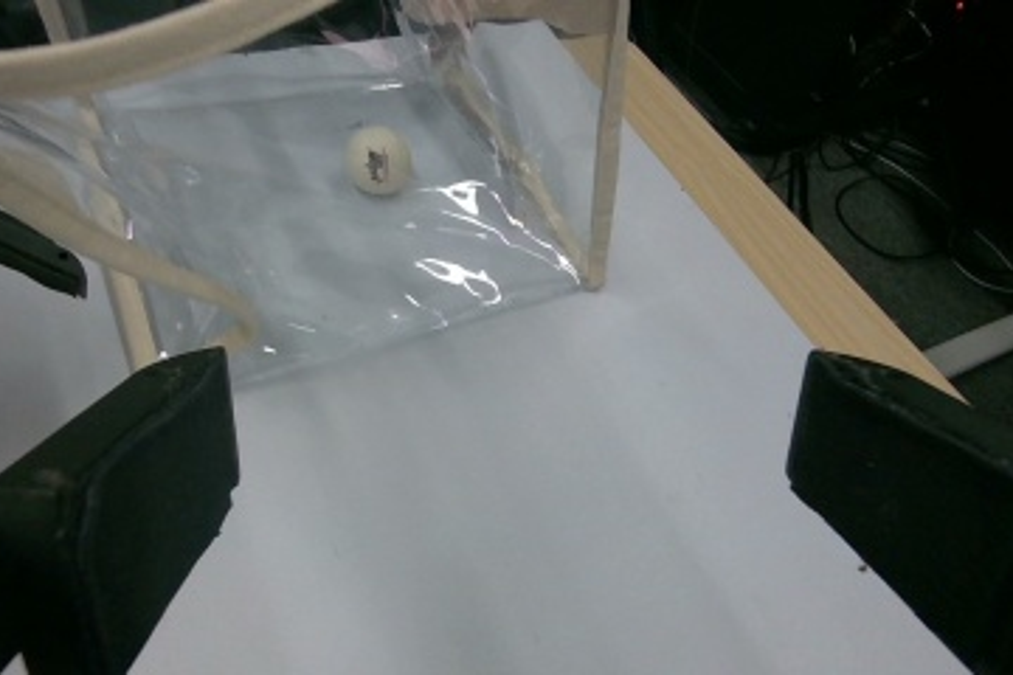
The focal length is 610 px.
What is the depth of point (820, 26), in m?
1.252
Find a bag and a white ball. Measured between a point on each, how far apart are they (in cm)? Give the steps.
Bag: at (322, 167), depth: about 37.5 cm
White ball: at (375, 153), depth: about 34.0 cm
Offset across the image: about 3.8 cm
Depth offset = 37.5 - 34.0 = 3.5 cm
Total distance = sqrt(offset across the image^2 + depth offset^2) = sqrt(3.8^2 + 3.5^2) = 5.2 cm
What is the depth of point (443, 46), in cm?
45.1
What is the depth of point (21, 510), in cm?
5.5
